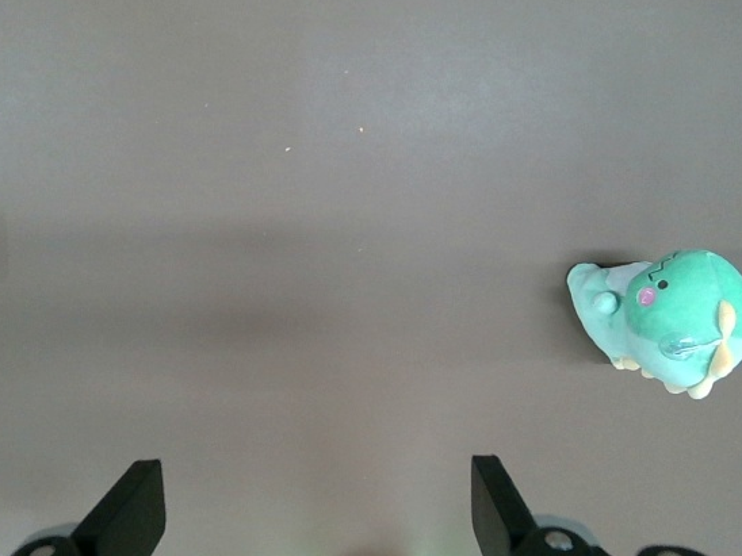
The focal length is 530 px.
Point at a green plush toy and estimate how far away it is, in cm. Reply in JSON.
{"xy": [676, 318], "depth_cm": 44.4}
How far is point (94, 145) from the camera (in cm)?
57.2
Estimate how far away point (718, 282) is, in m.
0.436
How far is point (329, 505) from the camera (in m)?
0.677
